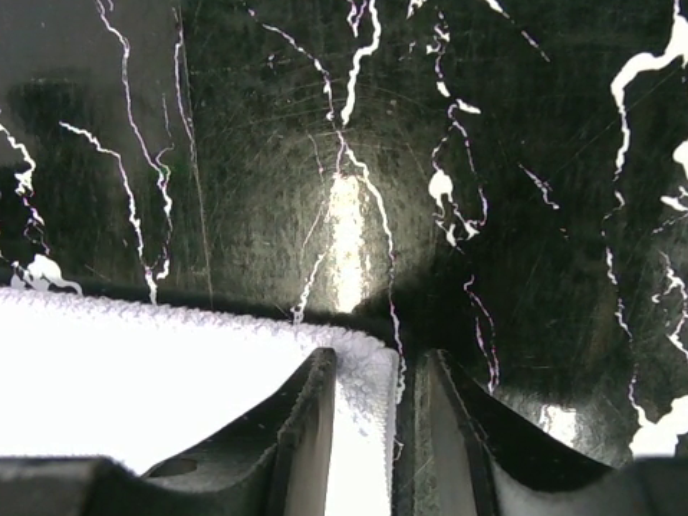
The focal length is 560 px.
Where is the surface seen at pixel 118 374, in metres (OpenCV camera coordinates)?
(-0.073, 0.038, 0.186)

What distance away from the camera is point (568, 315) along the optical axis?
0.13 meters

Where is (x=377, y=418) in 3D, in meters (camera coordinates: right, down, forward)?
(0.009, 0.046, 0.157)

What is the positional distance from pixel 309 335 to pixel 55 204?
90 mm

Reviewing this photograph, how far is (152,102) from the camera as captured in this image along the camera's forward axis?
0.519 ft

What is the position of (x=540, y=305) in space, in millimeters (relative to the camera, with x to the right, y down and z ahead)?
(49, 12, 135)

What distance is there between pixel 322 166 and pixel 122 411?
0.360 feet

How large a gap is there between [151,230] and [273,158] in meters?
0.05

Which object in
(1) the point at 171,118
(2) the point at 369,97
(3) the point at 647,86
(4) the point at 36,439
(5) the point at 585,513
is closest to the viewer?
(5) the point at 585,513

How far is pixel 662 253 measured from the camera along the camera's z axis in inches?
4.81

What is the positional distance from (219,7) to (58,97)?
0.06m

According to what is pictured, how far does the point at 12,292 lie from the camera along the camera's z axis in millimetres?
196

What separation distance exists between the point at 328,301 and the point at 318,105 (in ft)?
0.17

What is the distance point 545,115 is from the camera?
124 mm

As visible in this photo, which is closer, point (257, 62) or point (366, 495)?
point (257, 62)

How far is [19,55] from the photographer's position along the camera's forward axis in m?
0.17

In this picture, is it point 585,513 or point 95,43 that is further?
point 95,43

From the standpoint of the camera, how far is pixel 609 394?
135mm

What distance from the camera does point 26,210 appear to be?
0.18m

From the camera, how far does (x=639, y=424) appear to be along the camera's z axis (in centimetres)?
13.4

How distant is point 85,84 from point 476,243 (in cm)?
11.7

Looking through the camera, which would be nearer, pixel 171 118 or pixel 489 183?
pixel 489 183

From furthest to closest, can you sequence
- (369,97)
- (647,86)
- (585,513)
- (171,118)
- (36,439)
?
(36,439) → (171,118) → (369,97) → (647,86) → (585,513)
